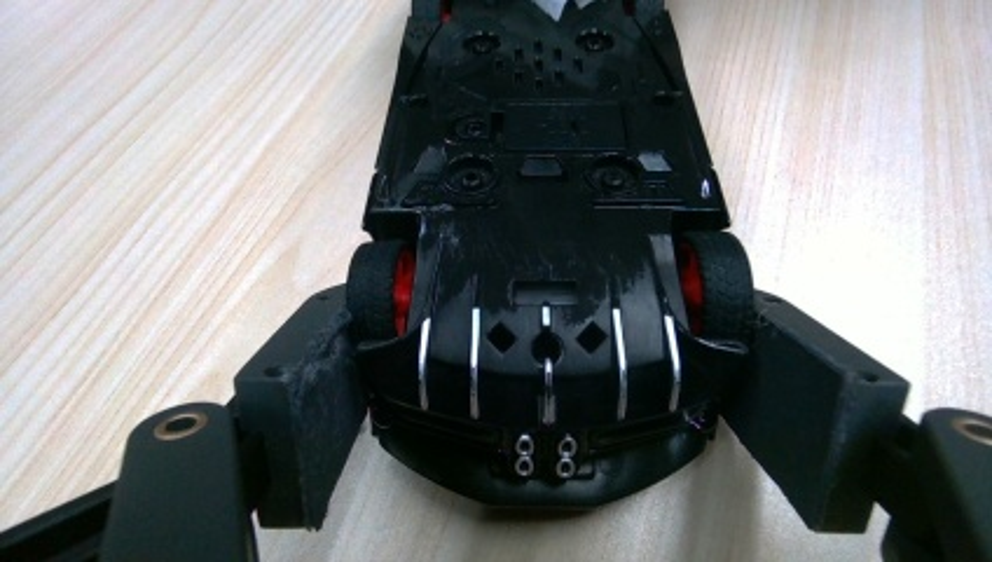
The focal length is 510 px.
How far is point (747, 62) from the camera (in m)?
0.154
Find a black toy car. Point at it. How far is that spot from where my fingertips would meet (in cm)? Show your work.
Where the fingertips would meet: at (539, 315), depth: about 11.4 cm
Black toy car: at (553, 291), depth: about 7.5 cm
Forward = object depth - fingertip depth = 7.5 - 11.4 = -3.9 cm
Right of the fingertips: about -0.1 cm
Down from the fingertips: about -0.6 cm
Straight-line distance = sqrt(forward^2 + right^2 + down^2) = sqrt((-3.9)^2 + (-0.1)^2 + (-0.6)^2) = 3.9 cm
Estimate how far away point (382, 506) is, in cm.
10.6
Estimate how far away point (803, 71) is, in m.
0.149
